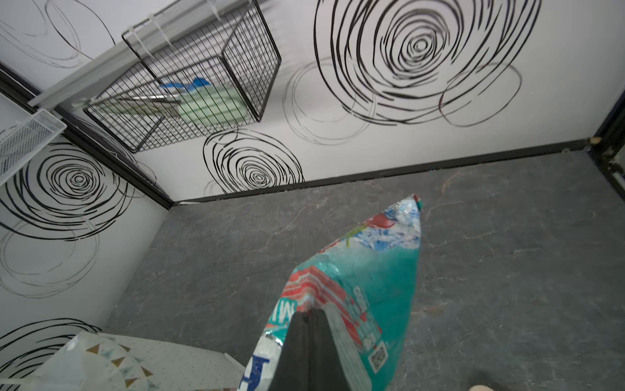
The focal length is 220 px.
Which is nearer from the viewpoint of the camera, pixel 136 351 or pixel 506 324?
pixel 136 351

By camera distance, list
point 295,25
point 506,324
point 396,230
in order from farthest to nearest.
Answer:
point 295,25 > point 506,324 > point 396,230

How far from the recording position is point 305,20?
0.365m

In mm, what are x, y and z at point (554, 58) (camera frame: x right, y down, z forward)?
(374, -199, 353)

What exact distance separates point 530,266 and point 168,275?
79.2 centimetres

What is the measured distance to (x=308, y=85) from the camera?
453 millimetres

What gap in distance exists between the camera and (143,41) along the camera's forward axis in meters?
0.381

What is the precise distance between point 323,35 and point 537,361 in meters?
0.532

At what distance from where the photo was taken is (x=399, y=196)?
0.495 meters

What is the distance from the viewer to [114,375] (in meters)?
0.223

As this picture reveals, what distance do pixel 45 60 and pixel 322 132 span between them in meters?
0.644

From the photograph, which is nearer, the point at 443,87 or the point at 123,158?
the point at 443,87

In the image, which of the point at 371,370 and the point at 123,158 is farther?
the point at 123,158

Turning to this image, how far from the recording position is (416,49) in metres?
0.374

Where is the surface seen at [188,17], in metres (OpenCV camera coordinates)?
(-0.195, -0.263, 0.346)

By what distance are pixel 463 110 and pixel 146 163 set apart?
904mm

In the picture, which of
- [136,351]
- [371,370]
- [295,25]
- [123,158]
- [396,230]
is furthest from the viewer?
[123,158]

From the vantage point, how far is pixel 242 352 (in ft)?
1.413

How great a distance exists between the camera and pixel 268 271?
509mm

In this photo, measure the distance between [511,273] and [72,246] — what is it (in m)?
1.009

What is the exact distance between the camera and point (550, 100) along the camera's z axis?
15.67 inches

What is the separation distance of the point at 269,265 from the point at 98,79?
518 millimetres

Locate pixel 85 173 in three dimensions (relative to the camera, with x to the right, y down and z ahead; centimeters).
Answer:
(-67.9, -6.2, 64.9)
